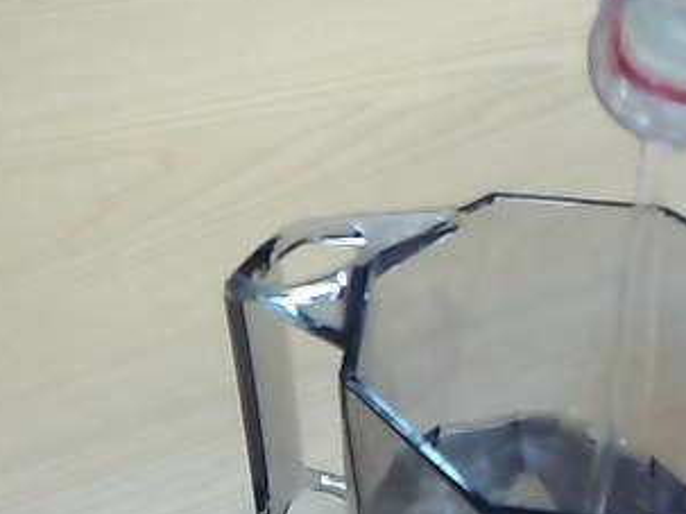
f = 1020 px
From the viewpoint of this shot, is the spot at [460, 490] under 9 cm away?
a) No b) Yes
a)
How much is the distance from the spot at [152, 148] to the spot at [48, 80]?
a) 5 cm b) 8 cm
b)
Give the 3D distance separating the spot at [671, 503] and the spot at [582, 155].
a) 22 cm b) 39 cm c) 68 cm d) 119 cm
a)
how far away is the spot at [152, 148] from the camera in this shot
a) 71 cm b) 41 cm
b)
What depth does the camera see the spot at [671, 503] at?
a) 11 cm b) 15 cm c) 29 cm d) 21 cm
d)
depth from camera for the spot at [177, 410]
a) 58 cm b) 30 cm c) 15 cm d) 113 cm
b)
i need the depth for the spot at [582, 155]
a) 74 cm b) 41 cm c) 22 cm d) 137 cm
b)
